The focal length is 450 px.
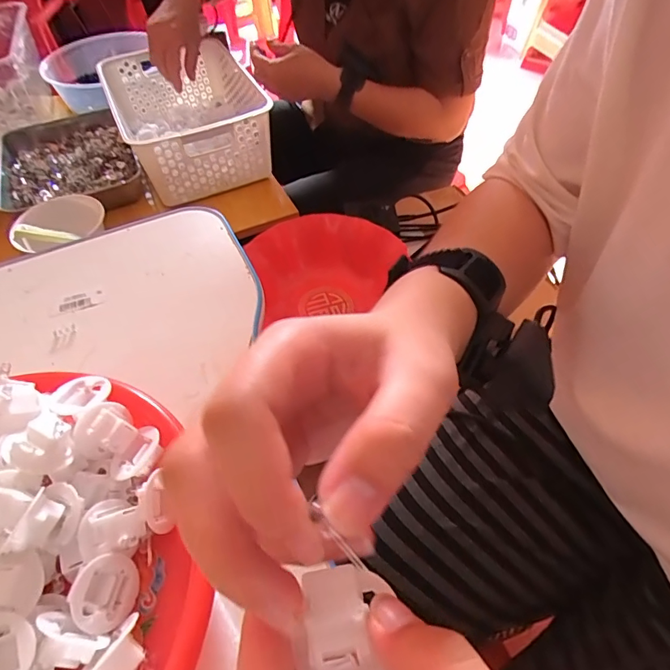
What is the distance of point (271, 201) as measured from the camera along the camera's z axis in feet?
2.541

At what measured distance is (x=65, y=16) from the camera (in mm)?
1811

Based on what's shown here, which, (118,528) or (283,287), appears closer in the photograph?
(118,528)

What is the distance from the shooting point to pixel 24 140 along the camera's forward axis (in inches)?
31.04

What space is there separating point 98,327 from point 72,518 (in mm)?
171

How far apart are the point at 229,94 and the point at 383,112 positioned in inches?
12.41

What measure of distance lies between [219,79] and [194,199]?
0.285 meters

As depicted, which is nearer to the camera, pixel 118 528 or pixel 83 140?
pixel 118 528

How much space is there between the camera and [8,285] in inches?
15.31

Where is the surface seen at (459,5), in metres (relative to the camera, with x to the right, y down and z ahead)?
(0.176, -0.465, 0.637)

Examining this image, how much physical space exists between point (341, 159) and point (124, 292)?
0.591m

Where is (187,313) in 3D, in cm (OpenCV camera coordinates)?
(-12.3, -1.8, 37.4)

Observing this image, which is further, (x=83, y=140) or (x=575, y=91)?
(x=83, y=140)

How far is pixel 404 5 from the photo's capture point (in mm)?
643

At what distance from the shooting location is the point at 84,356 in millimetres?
335

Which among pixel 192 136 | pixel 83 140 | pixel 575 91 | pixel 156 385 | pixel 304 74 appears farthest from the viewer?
pixel 83 140

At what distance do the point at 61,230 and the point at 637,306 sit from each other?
66.6 centimetres

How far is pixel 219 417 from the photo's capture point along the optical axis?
10.8 centimetres

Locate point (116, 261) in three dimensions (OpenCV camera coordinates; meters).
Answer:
(-0.191, -0.064, 0.393)

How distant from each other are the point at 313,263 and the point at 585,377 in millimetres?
428

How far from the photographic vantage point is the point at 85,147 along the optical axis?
780 mm

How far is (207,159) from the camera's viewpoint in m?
0.649

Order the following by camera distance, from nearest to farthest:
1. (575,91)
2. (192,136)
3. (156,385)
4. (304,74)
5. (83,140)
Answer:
(575,91) → (156,385) → (192,136) → (304,74) → (83,140)
